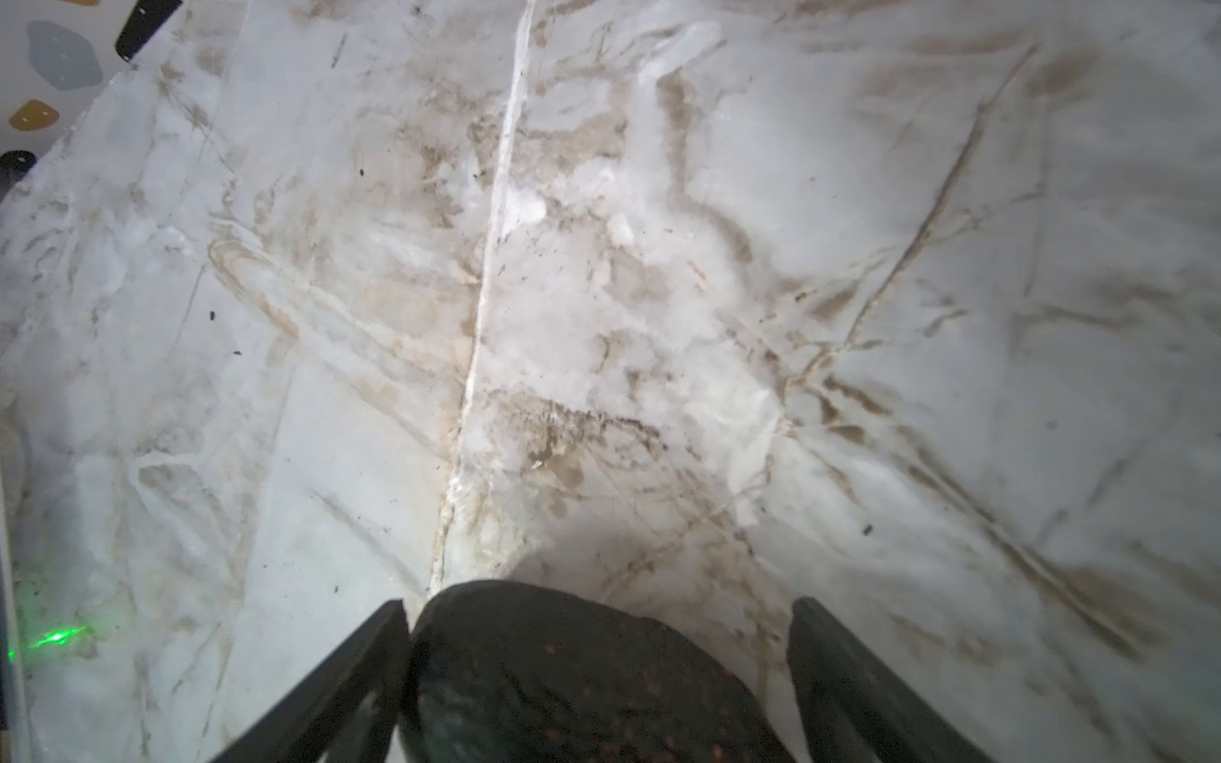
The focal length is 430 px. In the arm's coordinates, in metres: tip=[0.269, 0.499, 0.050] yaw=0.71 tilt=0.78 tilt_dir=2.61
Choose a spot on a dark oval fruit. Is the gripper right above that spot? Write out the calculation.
Dark oval fruit: pixel (568, 681)
Going straight down, the gripper lands at: (597, 621)
Gap right in the image ≈ -0.001 m
Gap up in the image ≈ -0.006 m
Image right, in the arm's axes = (cos(yaw), sin(yaw)) = (cos(0.71), sin(0.71)) = (0.758, 0.652)
Image up, in the arm's axes = (-sin(yaw), cos(yaw)) = (-0.652, 0.758)
Move = gap right × image right + gap up × image up = -0.001 × (0.758, 0.652) + (-0.006) × (-0.652, 0.758) = (0.003, -0.005) m
Goal = tip + move = (0.269, 0.499) + (0.003, -0.005) = (0.272, 0.494) m
Length of the move = √(0.003² + (-0.005)²) = 0.006 m
Lined up (within 0.02 m)? 0.006 < 0.02, so yes
